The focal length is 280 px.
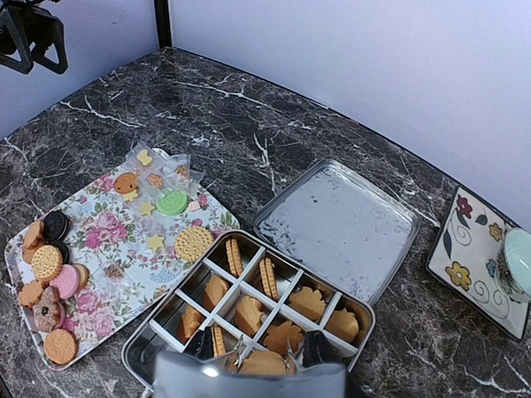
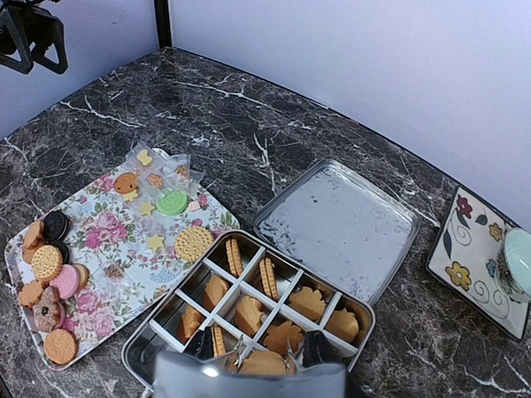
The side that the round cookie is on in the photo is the left.
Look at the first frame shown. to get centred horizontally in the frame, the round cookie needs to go right.
